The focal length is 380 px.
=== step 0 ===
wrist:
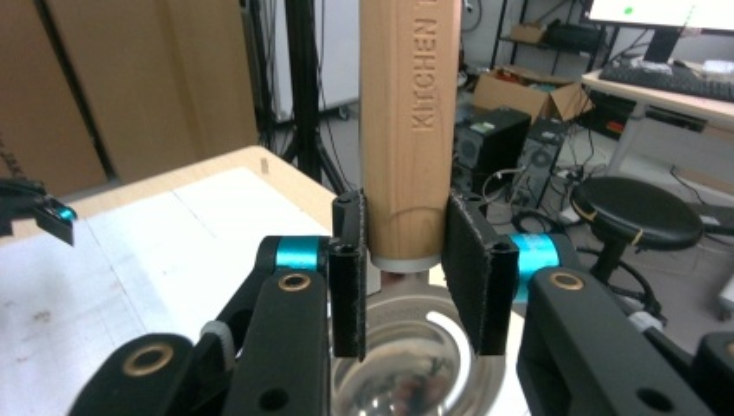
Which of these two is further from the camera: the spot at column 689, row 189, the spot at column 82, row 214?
The spot at column 689, row 189.
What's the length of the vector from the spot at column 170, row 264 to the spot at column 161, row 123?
Approx. 1.58 meters.
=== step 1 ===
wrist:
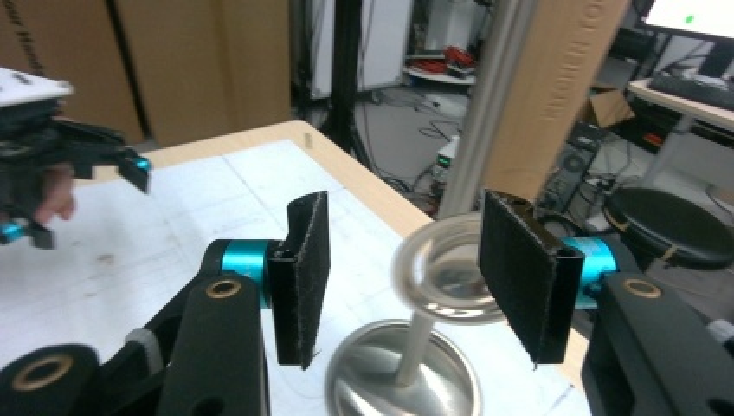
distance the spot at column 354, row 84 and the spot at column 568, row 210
Approx. 1.14 meters.
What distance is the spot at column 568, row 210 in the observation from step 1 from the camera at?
Approx. 1.75 meters.
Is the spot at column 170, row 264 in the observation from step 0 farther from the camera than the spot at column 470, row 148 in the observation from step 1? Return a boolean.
True
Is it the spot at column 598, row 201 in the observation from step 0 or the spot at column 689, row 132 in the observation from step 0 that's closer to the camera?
The spot at column 598, row 201 in the observation from step 0.
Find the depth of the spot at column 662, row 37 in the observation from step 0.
Approx. 1.38 meters.
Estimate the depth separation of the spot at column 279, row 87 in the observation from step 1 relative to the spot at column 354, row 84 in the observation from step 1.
Approx. 0.62 meters.
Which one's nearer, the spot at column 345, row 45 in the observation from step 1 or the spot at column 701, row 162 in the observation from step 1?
The spot at column 345, row 45 in the observation from step 1.
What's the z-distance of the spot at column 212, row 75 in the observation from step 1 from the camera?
Approx. 1.84 meters.
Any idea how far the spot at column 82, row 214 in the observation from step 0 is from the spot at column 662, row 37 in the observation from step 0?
Approx. 1.84 meters.
